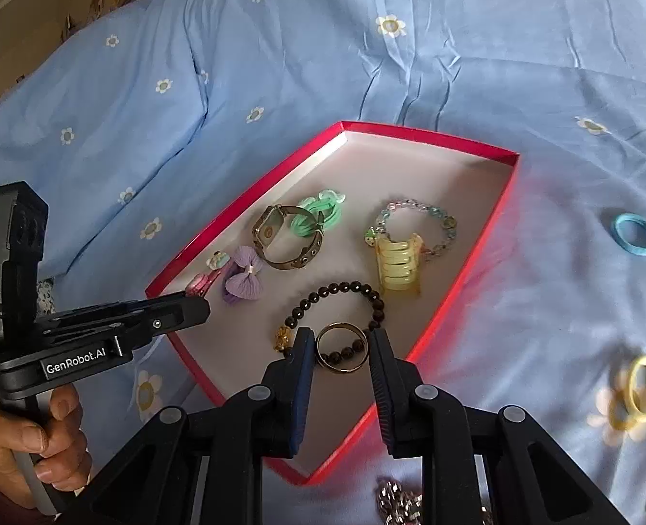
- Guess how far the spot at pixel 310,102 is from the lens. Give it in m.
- About 0.467 m.
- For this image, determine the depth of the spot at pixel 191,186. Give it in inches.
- About 17.9 in.
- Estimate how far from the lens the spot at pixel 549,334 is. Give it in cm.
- About 12.7 cm.
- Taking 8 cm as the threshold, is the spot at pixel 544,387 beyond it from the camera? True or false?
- True.
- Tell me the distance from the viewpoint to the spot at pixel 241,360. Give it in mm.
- About 189 mm.
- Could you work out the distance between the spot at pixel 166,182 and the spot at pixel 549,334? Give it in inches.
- About 25.1 in.
